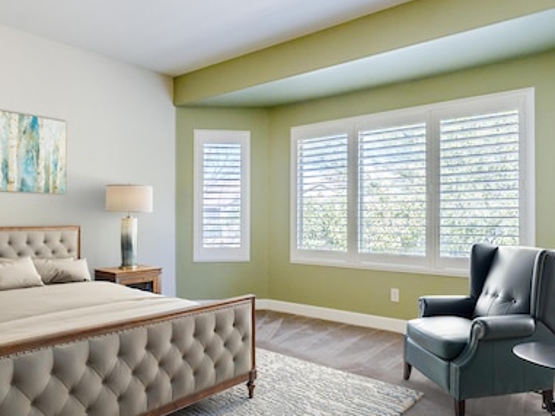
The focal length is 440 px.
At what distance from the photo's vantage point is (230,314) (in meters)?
2.79

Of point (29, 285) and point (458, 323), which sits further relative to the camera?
point (29, 285)

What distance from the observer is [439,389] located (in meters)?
3.04

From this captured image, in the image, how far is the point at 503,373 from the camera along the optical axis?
255 centimetres

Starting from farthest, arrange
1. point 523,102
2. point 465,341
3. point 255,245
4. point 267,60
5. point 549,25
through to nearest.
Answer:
1. point 255,245
2. point 267,60
3. point 523,102
4. point 549,25
5. point 465,341

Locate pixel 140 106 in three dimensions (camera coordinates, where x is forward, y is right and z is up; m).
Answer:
(5.17, -1.59, 1.18)

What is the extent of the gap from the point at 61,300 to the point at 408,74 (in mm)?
3569

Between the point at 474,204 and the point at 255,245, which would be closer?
the point at 474,204

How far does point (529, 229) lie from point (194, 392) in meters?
3.05

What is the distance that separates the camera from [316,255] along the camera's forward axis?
523 centimetres

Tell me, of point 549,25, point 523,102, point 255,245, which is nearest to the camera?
point 549,25

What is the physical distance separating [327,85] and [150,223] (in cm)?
257

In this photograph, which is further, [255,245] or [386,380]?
[255,245]

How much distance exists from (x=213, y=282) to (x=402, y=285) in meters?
2.35

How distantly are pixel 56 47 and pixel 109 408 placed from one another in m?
3.71

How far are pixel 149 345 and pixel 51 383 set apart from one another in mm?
500

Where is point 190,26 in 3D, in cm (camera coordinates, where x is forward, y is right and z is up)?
(405, -79, 166)

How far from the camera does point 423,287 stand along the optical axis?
4328mm

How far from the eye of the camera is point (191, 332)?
2.56 metres

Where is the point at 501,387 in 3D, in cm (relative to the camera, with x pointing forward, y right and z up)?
(255, 135, -108)

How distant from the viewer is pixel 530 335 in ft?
8.46

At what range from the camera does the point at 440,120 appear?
167 inches

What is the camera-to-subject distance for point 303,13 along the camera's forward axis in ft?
12.2
